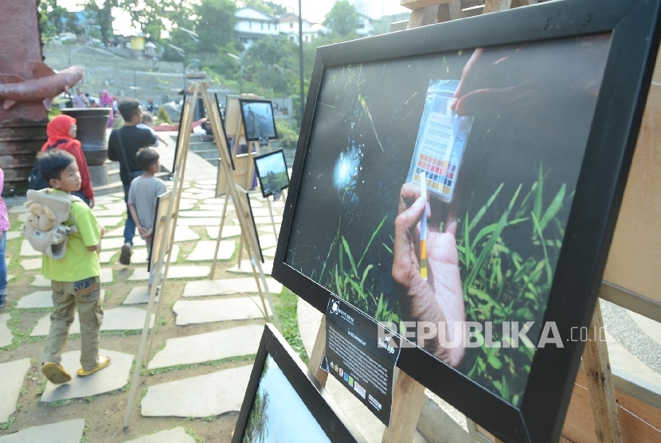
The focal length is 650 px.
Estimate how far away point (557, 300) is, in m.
0.97
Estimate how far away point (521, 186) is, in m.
1.02
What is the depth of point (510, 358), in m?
1.01
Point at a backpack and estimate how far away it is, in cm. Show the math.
Location: (48, 221)
Opposite edges: (48, 188), (51, 257)
Span in the image = sqrt((51 - 48)^2 + (257 - 188)^2) = 69 px
True span: about 26.7 cm
Depth = focal length * true span / span in the image = 650 * 26.7 / 69 = 251.5 cm
